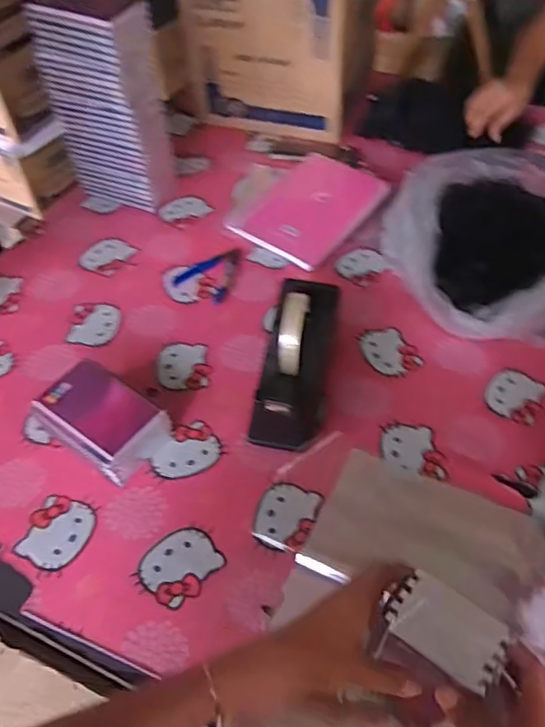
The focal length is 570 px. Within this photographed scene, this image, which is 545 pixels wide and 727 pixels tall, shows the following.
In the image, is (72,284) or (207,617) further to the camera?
(72,284)

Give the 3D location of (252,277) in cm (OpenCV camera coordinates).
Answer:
(-3.0, -12.9, 87.6)

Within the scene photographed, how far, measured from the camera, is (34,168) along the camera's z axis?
2.170m

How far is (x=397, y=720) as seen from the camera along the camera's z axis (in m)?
0.551

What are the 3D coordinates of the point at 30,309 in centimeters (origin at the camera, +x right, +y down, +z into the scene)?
(-35.2, -7.7, 85.8)

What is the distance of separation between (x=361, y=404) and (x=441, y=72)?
2009 mm

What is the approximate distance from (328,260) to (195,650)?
58.5 cm

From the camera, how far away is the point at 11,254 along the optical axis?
954mm

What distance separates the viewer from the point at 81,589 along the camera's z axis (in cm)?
59.1

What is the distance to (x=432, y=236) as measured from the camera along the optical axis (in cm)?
80.7

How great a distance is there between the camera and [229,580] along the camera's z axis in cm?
58.7

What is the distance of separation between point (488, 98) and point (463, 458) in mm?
682

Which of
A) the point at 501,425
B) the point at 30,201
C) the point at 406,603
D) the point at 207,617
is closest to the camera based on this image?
the point at 406,603

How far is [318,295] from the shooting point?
697mm

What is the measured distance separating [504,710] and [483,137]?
0.929 metres

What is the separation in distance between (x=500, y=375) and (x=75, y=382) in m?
0.536

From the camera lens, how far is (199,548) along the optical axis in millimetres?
610

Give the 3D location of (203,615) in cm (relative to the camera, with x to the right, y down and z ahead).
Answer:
(-6.9, 25.5, 56.6)

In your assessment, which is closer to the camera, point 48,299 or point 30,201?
point 48,299

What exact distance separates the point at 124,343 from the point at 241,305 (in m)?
0.175

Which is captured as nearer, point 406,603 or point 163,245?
point 406,603

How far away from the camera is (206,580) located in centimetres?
58.9

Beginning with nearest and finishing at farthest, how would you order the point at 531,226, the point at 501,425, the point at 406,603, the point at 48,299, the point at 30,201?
the point at 406,603 → the point at 501,425 → the point at 531,226 → the point at 48,299 → the point at 30,201
